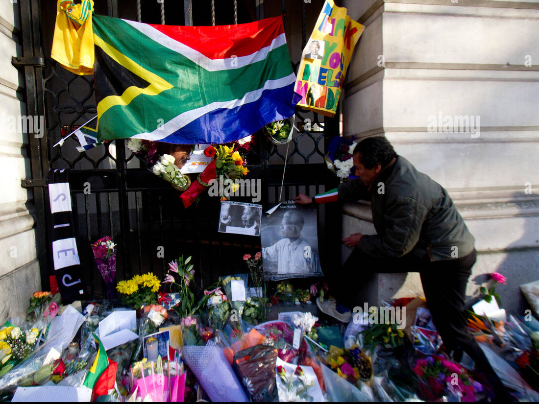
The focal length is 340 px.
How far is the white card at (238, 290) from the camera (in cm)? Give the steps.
Opposite edges: (238, 279), (238, 301)
Physical span: about 23.1 cm
Apparent span = 301 - 279 = 22 px
Depth = focal length * physical span / apparent span = 340 * 23.1 / 22 = 357.0 cm
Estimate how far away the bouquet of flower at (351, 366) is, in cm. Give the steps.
Opposite edges: (324, 363), (371, 363)
Physical span: about 35.5 cm
Apparent span = 371 - 324 = 47 px
Depth = focal length * physical span / apparent span = 340 * 35.5 / 47 = 256.8 cm
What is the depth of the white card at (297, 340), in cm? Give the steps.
Opposite edges: (298, 328), (296, 349)
Physical span: about 18.1 cm
Apparent span = sqrt((298 - 296)^2 + (349 - 328)^2) = 21 px
Depth = focal length * physical span / apparent span = 340 * 18.1 / 21 = 293.0 cm
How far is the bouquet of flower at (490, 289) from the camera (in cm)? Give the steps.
Opposite edges: (495, 272), (488, 302)
Physical span: about 31.4 cm
Apparent span = sqrt((495 - 488)^2 + (302 - 272)^2) = 31 px
Depth = focal length * physical span / apparent span = 340 * 31.4 / 31 = 344.4 cm
